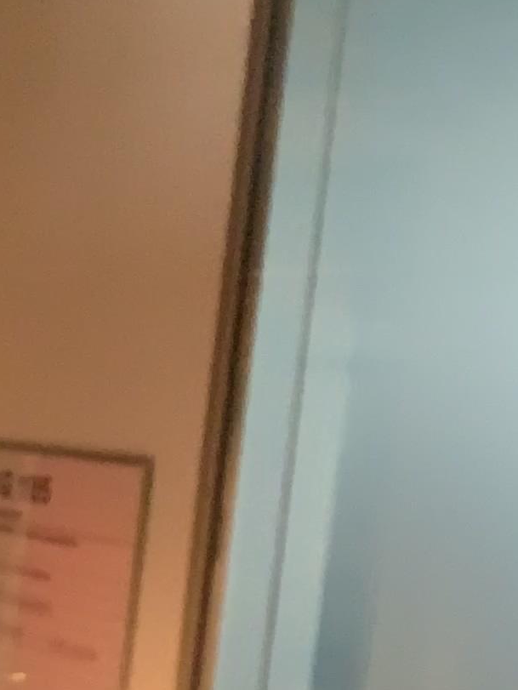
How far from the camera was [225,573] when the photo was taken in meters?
0.81

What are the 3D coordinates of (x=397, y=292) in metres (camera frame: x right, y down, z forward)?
(0.09, -0.03, 0.87)

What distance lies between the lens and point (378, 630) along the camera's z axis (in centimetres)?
84

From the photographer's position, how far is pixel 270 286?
828mm

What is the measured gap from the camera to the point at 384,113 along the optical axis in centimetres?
89

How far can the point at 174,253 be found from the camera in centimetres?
88

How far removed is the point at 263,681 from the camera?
0.83 metres

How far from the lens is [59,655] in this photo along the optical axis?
0.91 m

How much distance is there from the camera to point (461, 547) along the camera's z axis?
794 millimetres

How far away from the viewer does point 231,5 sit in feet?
2.85
